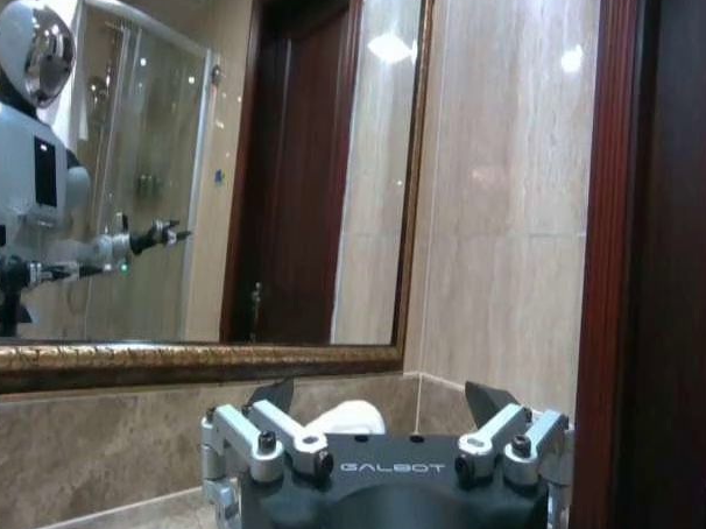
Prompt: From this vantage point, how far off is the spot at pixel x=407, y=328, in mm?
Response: 980 millimeters.

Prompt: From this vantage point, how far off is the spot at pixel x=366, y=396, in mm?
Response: 850 millimeters.

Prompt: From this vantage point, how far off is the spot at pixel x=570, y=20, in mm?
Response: 836 millimeters.

